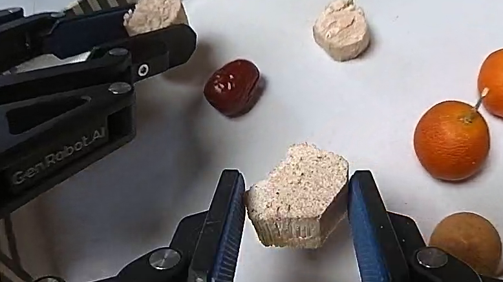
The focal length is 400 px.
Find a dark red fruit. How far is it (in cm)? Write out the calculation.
Pixel: (229, 88)
Endpoints: (214, 107), (255, 66)
Size in pixels = sqrt((255 - 214)^2 + (107 - 66)^2) = 58 px
Actual size: about 2.7 cm
Distance from the camera = focal length * actual size / size in pixels = 400 * 2.7 / 58 = 18.6 cm
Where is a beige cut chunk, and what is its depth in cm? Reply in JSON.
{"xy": [294, 208], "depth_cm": 10.8}
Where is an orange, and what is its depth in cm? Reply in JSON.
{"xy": [452, 137], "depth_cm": 13.7}
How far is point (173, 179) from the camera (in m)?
0.17
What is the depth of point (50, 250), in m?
0.15
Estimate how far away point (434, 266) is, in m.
0.07
